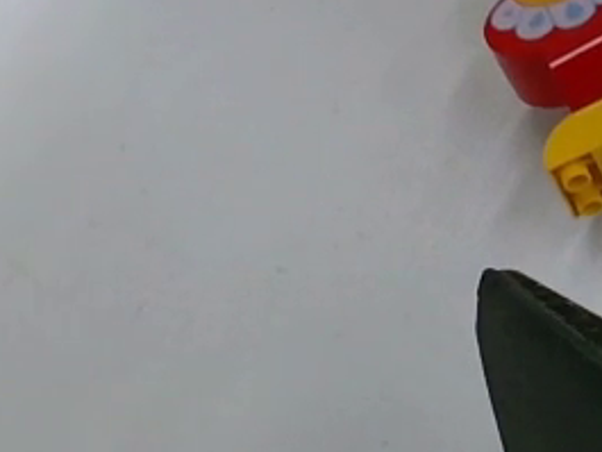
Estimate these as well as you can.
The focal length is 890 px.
Prompt: As seen in the photo, which lies farther from the camera: point x=55, y=428 or point x=500, y=239? Answer in a sentence.
Response: Of point x=55, y=428 and point x=500, y=239, the one with the larger depth is point x=55, y=428.

Prompt: As seen in the photo, which lies farther from the camera: point x=223, y=110 or point x=555, y=273? Answer in a sentence.
Response: Of point x=223, y=110 and point x=555, y=273, the one with the larger depth is point x=223, y=110.

Prompt: Work out how far point x=244, y=450 is from the camera's viewpoint. (Unit: centimeters) Answer in a sentence.
Response: Measured from the camera, point x=244, y=450 is 38.7 cm away.

Prompt: Check whether the distance from the camera to point x=385, y=219 exceeds 70 cm. (yes/no)
Response: no

Prompt: Range to point x=410, y=248? (Unit: centimeters) Answer in a sentence.
Response: The depth at point x=410, y=248 is 38.4 cm.

